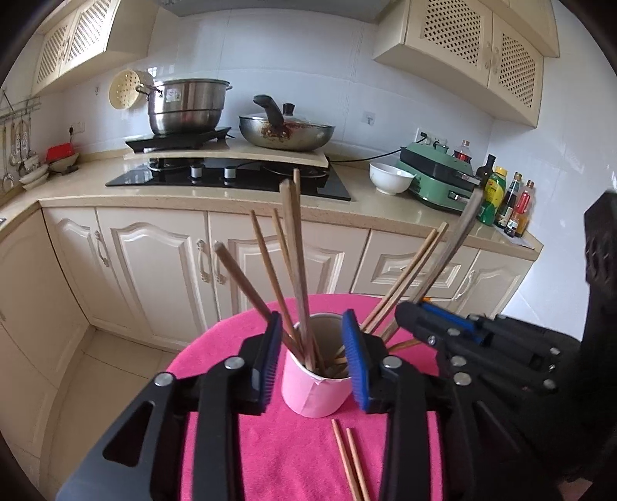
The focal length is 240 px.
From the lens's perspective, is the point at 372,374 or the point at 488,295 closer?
the point at 372,374

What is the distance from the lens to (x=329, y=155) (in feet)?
3.297

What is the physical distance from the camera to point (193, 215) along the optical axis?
1.756 feet

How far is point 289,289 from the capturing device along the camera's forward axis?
0.682 meters

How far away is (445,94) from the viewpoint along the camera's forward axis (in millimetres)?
815

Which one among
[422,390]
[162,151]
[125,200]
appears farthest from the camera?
[162,151]

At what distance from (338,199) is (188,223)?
0.395m

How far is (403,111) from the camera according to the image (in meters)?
0.886

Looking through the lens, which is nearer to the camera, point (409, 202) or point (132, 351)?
point (409, 202)

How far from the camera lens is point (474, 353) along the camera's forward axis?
0.084 metres

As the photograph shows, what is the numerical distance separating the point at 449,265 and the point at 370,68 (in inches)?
34.91

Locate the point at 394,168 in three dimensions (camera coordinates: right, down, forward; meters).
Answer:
(0.307, -0.328, 0.787)

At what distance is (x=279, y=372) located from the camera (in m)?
0.284

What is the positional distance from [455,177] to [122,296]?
1.262 metres

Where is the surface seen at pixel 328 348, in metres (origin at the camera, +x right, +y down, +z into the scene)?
(0.019, 0.097, 0.242)

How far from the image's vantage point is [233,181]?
0.602 metres

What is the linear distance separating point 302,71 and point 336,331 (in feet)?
3.387

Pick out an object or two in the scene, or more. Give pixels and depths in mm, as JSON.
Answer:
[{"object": "green appliance", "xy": [435, 177], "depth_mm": 663}, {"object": "pink cup", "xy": [313, 389], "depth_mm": 191}, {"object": "pan", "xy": [287, 133], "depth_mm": 587}, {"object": "white bowl", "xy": [390, 179], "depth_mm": 683}, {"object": "counter", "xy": [231, 192], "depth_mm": 550}, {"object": "pink round table", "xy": [269, 442], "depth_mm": 202}]
